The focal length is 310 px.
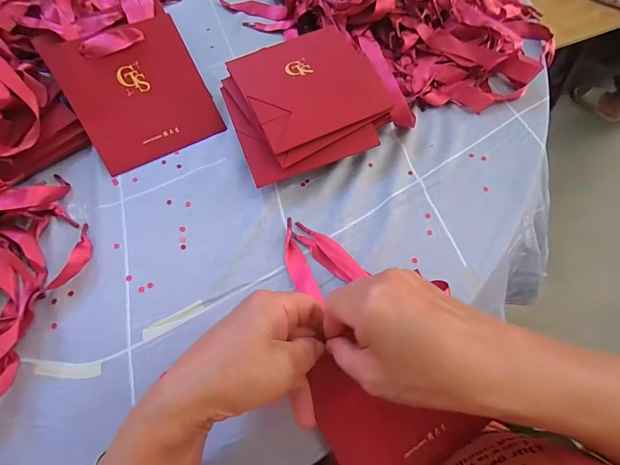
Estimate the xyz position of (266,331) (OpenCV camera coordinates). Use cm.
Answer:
(-2.7, 6.1, 18.9)

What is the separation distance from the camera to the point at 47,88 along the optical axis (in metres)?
0.354

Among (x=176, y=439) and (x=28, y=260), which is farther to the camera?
(x=28, y=260)

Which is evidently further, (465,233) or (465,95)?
(465,95)

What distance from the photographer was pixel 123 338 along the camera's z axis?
274 mm

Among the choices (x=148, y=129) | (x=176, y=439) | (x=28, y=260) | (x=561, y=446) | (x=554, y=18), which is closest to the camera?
(x=176, y=439)

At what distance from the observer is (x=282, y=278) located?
29.8cm

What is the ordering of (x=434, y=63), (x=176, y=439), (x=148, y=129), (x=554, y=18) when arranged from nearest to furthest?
(x=176, y=439), (x=148, y=129), (x=434, y=63), (x=554, y=18)

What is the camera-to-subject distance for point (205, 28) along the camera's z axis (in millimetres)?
464

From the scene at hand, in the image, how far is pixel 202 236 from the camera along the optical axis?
12.41 inches

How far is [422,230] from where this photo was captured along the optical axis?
1.050 ft

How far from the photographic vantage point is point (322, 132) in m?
0.318

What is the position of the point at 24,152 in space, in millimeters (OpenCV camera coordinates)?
(-303, -85, 328)

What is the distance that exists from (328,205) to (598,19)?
1.474 meters

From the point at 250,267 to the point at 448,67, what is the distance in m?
0.353

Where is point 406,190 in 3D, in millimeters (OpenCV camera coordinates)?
(105, -46, 335)

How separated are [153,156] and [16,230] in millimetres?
148

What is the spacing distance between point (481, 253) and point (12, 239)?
454 mm

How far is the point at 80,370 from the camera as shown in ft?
0.864

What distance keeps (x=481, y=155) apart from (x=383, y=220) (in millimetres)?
150

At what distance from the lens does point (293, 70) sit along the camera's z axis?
13.41 inches

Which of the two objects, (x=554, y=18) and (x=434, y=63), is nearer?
(x=434, y=63)

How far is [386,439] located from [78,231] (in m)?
0.350
